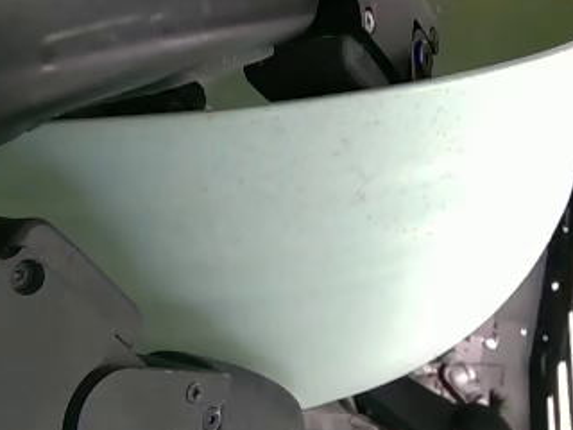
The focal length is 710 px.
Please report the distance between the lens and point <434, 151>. Roughly 10.7cm.
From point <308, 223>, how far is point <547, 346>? Roughly 630.1cm.
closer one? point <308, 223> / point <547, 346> Point <308, 223>.
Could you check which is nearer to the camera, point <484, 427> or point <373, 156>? Point <373, 156>.
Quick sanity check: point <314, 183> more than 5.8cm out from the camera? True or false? True.
